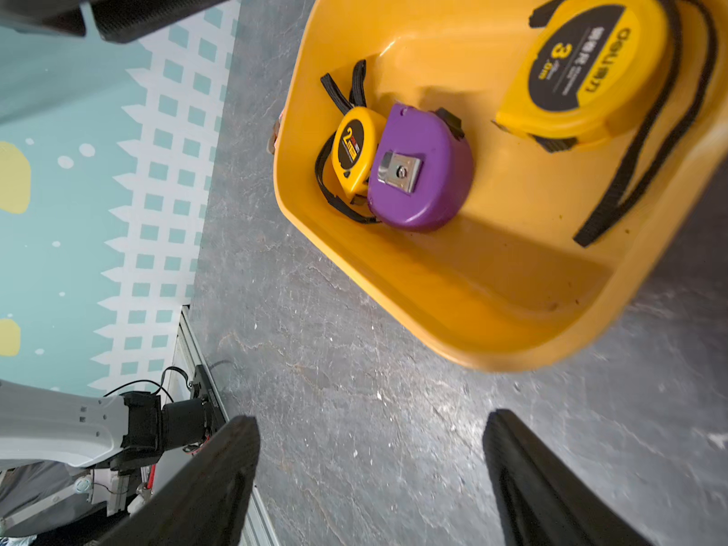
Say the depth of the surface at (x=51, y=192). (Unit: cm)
Approximately 53.6 cm

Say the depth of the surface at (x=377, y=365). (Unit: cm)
Approximately 24.0 cm

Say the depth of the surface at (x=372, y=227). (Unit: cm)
Approximately 23.9 cm

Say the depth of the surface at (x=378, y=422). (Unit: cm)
Approximately 23.5 cm

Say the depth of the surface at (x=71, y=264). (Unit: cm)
Approximately 58.3 cm

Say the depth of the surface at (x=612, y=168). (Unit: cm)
Approximately 13.6 cm

